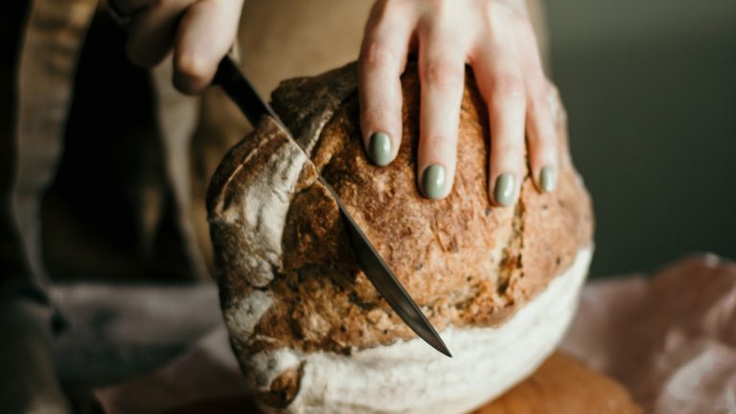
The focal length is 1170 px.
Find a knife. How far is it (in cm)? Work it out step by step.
Position in the image: (355, 234)
Endpoints: (222, 58), (447, 355)
Span in pixels = √((447 - 222)² + (355 - 58)²) = 373 px
Physical span ≈ 18.5 cm
Distance from the camera = focal length · physical span / span in pixels = 1170 · 18.5 / 373 = 58.0 cm
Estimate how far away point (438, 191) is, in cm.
59.7
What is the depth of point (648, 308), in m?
0.837
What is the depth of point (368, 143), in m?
0.605
